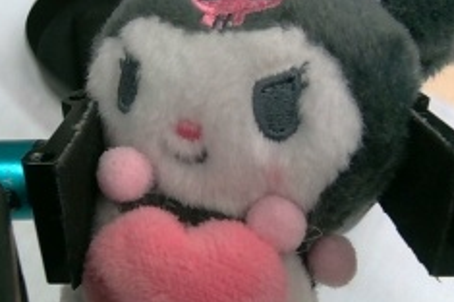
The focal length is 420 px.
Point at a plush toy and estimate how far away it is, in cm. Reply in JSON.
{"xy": [279, 35], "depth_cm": 8.4}
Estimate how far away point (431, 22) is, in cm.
9.8
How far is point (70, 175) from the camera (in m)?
0.079
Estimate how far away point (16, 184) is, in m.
0.081
